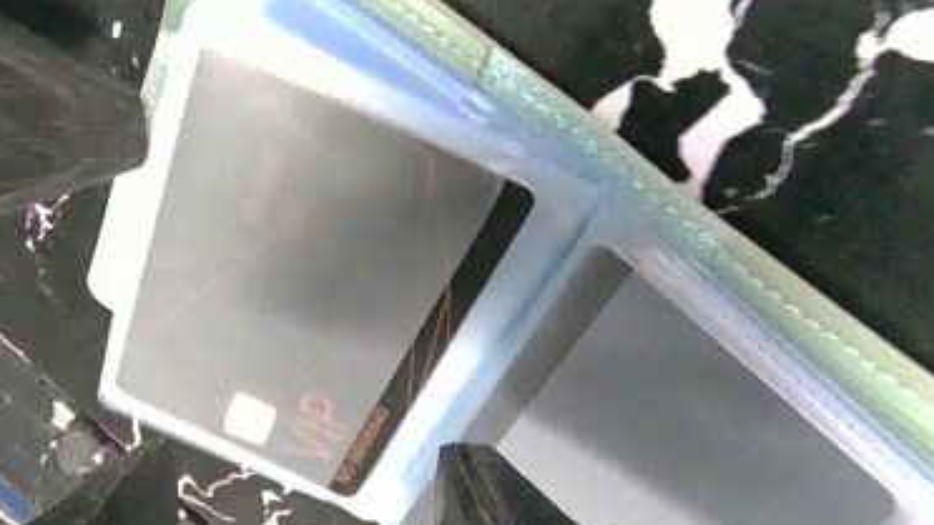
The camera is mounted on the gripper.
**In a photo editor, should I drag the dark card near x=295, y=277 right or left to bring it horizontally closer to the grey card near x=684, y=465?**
Right

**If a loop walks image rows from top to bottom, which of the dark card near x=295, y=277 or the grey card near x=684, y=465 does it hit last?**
The grey card

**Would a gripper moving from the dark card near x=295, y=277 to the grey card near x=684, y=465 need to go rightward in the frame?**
Yes

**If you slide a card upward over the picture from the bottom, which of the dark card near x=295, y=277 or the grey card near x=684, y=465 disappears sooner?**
The grey card

